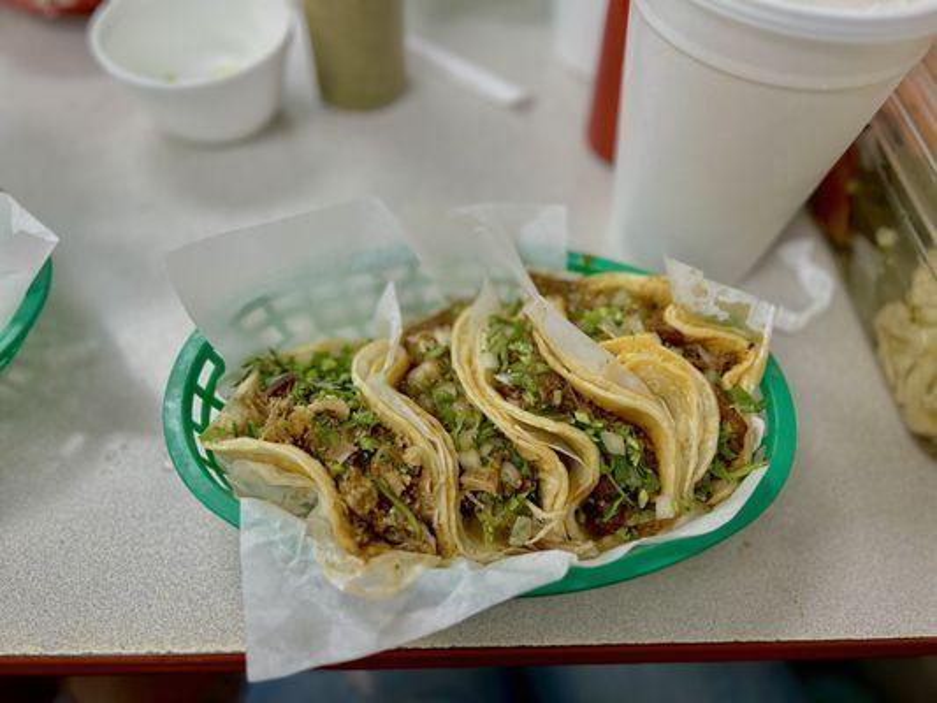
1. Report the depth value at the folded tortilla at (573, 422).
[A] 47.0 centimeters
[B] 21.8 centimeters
A
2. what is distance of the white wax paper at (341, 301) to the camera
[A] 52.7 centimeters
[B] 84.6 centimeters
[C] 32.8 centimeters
A
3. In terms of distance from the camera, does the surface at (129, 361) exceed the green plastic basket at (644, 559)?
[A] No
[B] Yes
B
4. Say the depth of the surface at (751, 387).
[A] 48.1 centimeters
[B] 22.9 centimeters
A
